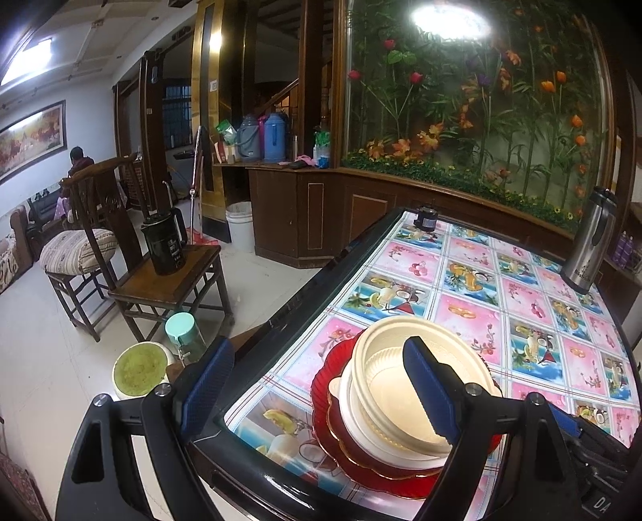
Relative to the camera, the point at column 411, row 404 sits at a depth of 7.2in.
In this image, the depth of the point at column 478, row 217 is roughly 45.6in.
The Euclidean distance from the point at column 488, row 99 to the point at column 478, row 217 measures 27.7in.
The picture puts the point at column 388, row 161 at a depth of 52.4in.
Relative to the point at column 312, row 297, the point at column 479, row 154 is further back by 26.2in.
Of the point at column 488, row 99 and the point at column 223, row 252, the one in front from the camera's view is the point at column 488, row 99.
